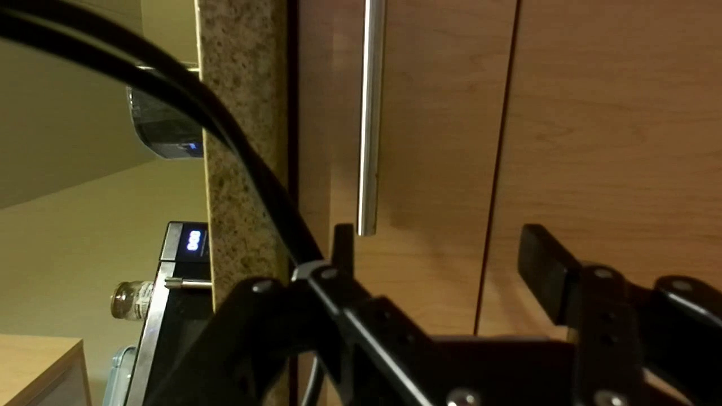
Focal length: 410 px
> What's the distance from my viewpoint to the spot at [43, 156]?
approx. 319.5 centimeters
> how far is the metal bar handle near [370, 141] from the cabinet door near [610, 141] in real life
approx. 14.5 centimeters
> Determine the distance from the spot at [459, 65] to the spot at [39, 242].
approx. 333.0 centimeters
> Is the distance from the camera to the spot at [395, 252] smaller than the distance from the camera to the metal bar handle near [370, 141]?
no
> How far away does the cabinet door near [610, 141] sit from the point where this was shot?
approx. 24.7 centimeters
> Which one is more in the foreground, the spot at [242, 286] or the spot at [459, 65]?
the spot at [242, 286]
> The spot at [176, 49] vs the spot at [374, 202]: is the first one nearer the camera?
no
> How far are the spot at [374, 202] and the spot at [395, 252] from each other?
approx. 4.8 centimeters
